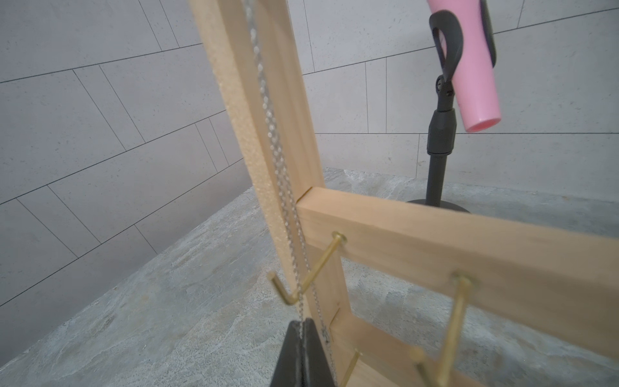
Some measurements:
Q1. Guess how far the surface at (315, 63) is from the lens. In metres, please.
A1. Approximately 0.451 m.

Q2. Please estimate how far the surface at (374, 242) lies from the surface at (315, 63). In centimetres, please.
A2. Around 47.4 cm.

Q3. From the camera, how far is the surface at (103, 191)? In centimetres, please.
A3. That's 41.1 cm.

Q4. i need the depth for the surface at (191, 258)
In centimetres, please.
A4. Somewhere near 39.5 cm.

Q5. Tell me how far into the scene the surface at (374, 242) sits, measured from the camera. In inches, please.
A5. 2.9 in.

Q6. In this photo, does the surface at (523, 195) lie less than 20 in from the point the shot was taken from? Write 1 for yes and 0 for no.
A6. 1

